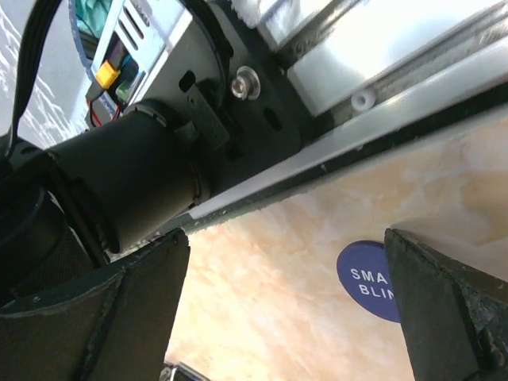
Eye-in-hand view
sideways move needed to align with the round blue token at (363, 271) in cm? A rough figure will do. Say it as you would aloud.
right by four centimetres
